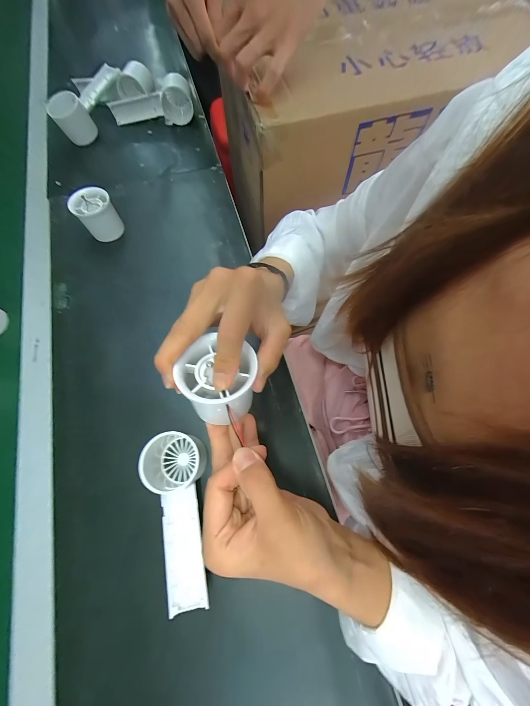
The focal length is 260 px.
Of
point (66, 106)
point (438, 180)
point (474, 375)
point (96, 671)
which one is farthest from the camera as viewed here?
point (66, 106)

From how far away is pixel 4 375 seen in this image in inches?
15.76

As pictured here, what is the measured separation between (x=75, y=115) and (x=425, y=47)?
0.576 meters

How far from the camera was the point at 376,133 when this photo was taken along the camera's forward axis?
0.365m

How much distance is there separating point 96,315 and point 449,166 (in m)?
0.423

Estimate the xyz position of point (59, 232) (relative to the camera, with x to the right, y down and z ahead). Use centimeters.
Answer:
(-33.3, -19.6, 42.3)

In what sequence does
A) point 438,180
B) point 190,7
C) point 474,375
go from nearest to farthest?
point 474,375
point 438,180
point 190,7

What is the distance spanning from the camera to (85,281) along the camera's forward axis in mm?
394

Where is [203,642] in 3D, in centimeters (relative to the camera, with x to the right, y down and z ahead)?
(-6.5, 30.4, 27.3)

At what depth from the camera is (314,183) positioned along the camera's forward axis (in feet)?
1.392

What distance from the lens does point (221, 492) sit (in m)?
0.165

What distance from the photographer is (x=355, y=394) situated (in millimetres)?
398

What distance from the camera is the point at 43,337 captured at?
1.176 ft

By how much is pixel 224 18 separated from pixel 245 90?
114 mm

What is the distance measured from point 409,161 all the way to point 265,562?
303mm

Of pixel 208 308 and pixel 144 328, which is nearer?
pixel 208 308

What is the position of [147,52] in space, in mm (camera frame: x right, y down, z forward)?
(-429, -1102, 952)

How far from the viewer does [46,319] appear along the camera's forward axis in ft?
1.205

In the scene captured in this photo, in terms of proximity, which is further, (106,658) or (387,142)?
(387,142)

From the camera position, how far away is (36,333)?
14.35 inches

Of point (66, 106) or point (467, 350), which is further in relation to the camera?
point (66, 106)

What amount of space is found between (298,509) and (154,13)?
1299mm

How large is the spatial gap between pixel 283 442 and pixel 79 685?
30.1 centimetres
